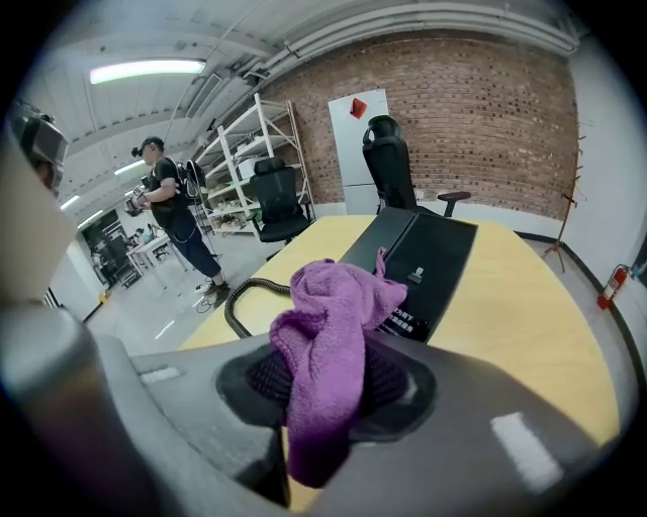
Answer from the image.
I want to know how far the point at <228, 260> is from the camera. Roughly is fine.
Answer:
Estimated at 212 centimetres.
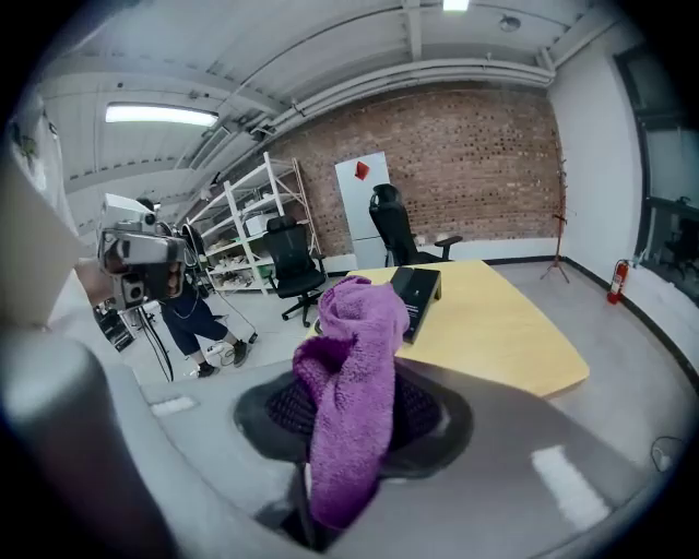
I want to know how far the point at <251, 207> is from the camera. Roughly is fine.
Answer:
Estimated at 196 centimetres.
